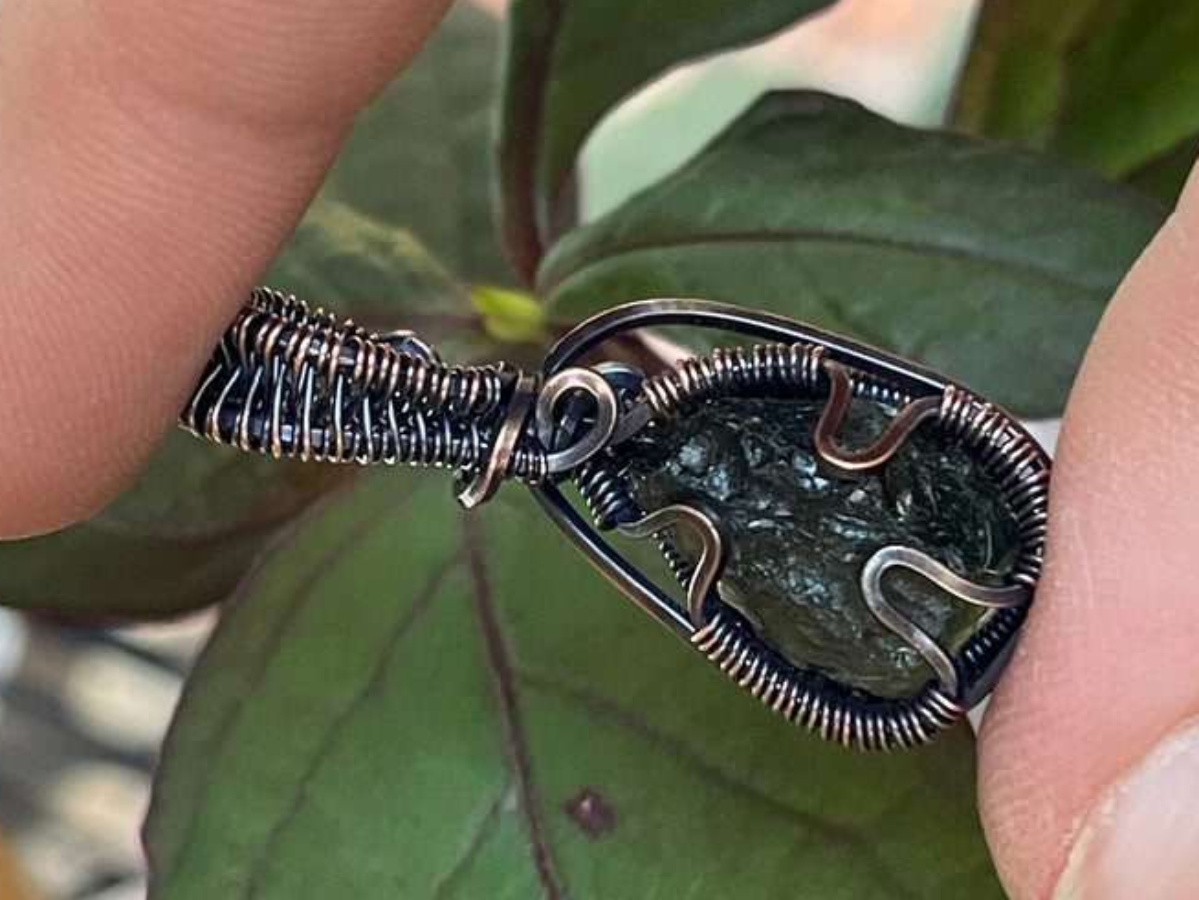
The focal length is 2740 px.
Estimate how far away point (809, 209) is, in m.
0.118
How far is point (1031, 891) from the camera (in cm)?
11.3
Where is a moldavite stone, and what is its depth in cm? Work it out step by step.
Location: (824, 528)
Endpoints: (627, 439), (983, 613)
Span in pixels = sqrt((983 - 627)^2 + (613 - 439)^2) = 396 px
Physical span ≈ 1.7 cm
Depth = focal length * physical span / span in pixels = 2740 * 1.7 / 396 = 11.8 cm
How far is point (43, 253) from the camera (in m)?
0.113
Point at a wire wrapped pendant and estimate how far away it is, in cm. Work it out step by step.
Location: (721, 475)
Endpoints: (220, 340), (1031, 587)
Span in pixels = sqrt((1031 - 220)^2 + (587 - 340)^2) = 848 px
Physical span ≈ 3.6 cm
Depth = focal length * physical span / span in pixels = 2740 * 3.6 / 848 = 11.6 cm
